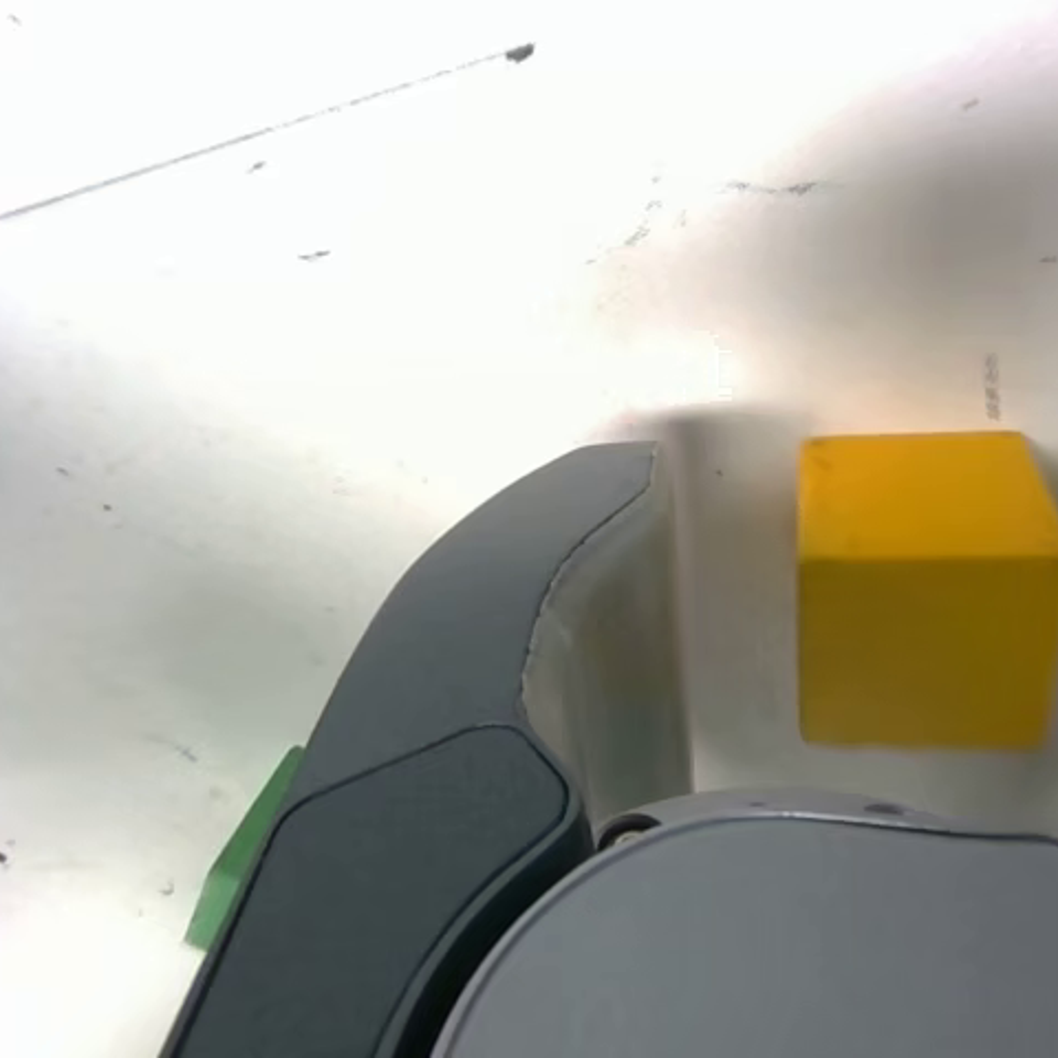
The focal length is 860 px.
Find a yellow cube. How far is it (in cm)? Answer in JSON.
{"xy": [935, 560], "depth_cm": 12.4}
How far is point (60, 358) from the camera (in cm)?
17.4
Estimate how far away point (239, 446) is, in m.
0.180
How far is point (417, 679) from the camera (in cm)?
8.2
